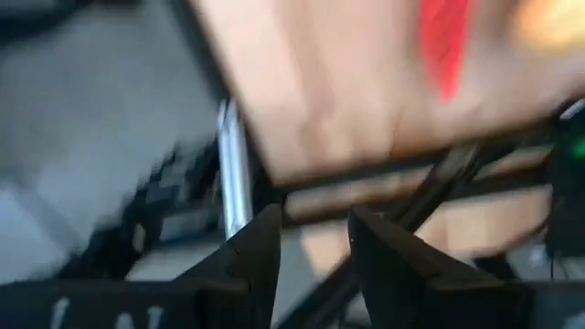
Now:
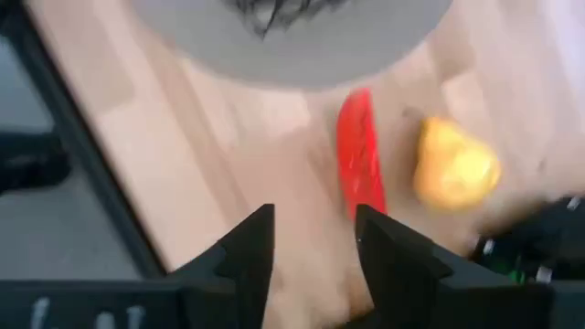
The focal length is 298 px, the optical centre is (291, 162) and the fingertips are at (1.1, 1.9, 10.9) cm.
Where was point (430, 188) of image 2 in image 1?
[527, 28]
